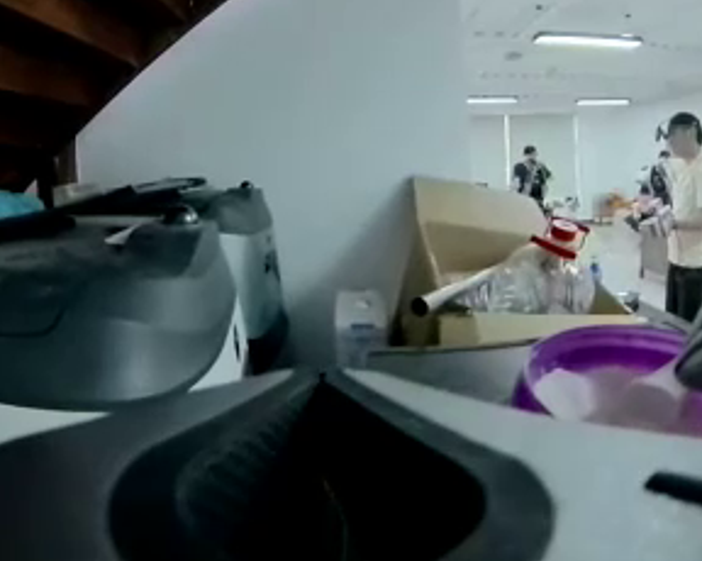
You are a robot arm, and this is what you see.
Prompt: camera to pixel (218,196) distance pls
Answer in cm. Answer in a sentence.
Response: The z-distance from the camera to pixel (218,196) is 94.4 cm.

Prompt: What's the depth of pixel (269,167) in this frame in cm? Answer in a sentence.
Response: Along the camera's viewing axis, pixel (269,167) is 136.5 cm out.

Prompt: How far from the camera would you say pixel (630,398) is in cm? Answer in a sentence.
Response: From the lens, pixel (630,398) is about 25.1 cm away.

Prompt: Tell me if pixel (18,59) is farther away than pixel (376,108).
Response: No.

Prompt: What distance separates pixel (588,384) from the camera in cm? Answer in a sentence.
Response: The depth at pixel (588,384) is 27.2 cm.

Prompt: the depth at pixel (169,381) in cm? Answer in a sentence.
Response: From where the picture was taken, pixel (169,381) is about 29.4 cm away.

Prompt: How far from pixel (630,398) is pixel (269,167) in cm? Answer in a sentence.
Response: The segment joining pixel (269,167) and pixel (630,398) has a length of 134.5 cm.

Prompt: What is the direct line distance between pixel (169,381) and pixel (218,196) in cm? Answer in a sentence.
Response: From pixel (169,381) to pixel (218,196) it is 75.2 cm.

